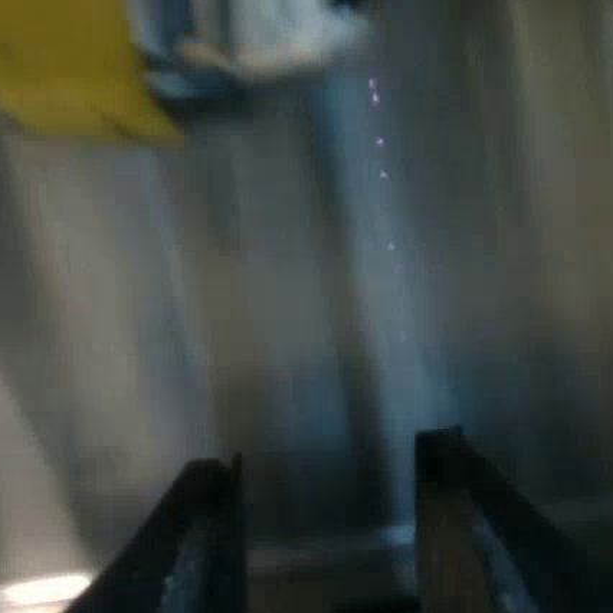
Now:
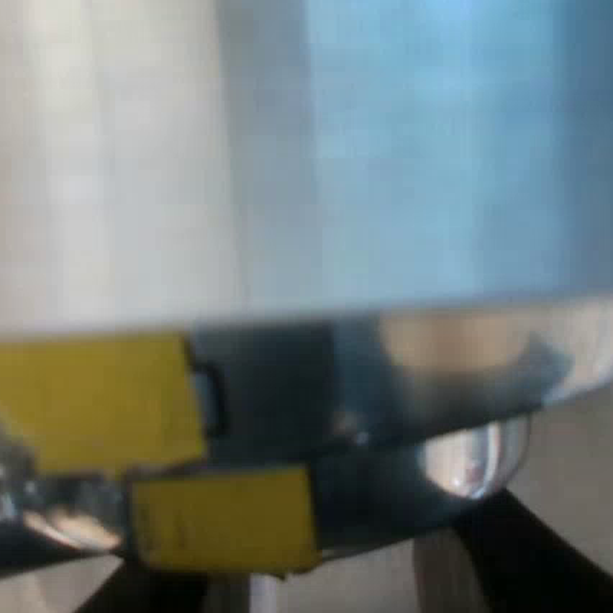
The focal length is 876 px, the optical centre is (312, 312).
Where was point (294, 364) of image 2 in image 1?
out of view
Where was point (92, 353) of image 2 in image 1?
out of view
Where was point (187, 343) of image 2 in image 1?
out of view
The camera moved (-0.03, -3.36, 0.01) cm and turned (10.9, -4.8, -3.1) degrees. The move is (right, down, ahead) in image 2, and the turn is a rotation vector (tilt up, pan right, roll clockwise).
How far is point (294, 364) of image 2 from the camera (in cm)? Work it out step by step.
In image 1: out of view, so can't triangulate
Depth by eye ~ 9.4 cm
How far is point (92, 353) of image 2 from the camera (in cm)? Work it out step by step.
In image 1: out of view, so can't triangulate
Depth by eye ~ 9.2 cm
